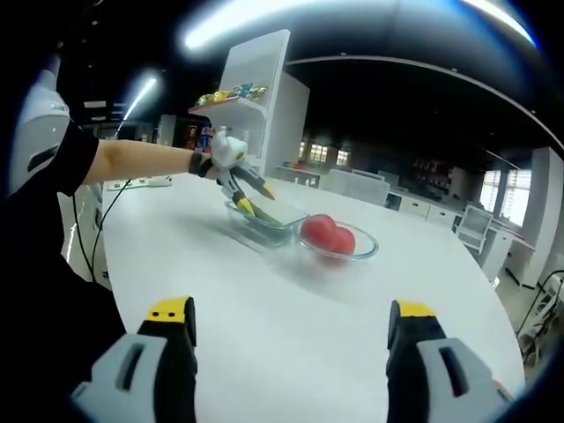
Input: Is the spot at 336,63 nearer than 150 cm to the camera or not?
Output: no
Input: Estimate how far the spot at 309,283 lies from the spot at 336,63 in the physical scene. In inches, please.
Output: 144.6 in
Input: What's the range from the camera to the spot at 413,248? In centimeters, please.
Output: 48.6 cm
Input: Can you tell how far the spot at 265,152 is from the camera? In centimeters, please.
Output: 135.5 cm
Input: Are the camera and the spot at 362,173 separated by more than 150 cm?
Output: yes
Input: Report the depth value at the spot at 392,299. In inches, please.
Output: 10.4 in
